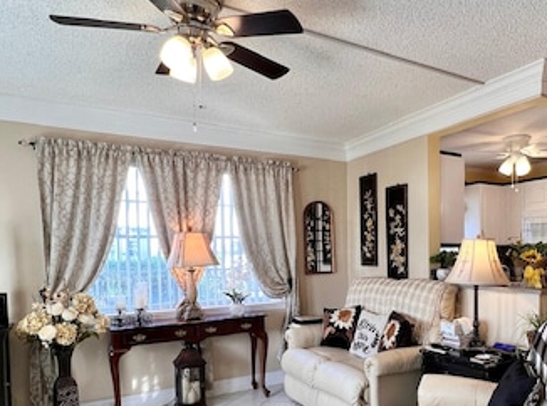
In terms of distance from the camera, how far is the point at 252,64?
2.42 meters

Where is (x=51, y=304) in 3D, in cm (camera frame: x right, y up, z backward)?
(-158, -79, -366)

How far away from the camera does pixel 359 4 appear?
2287 millimetres

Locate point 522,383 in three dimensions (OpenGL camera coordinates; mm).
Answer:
(1041, -749, -1642)

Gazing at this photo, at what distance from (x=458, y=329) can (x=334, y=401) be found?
3.43 feet

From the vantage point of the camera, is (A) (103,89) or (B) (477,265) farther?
(A) (103,89)

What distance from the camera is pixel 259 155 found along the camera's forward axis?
4710 millimetres

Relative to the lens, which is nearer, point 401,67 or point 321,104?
point 401,67

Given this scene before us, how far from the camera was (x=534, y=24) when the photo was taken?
7.50 ft

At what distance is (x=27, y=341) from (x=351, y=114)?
10.2 feet

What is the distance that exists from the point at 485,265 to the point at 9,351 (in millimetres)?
3573

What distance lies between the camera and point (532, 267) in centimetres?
272

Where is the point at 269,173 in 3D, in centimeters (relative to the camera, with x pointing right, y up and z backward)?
(1, 25, -462)

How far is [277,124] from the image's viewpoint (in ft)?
14.4

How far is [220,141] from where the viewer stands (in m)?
4.55

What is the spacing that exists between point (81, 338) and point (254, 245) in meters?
1.64

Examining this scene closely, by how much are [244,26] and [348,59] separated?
0.99m

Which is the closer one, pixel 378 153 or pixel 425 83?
pixel 425 83

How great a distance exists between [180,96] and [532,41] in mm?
2506

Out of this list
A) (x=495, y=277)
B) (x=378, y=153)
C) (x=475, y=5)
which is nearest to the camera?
(x=475, y=5)

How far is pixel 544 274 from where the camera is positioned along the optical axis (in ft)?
8.80

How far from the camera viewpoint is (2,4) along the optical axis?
264 centimetres

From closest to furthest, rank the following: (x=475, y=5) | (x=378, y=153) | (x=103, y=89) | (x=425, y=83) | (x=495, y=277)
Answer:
(x=475, y=5)
(x=495, y=277)
(x=425, y=83)
(x=103, y=89)
(x=378, y=153)
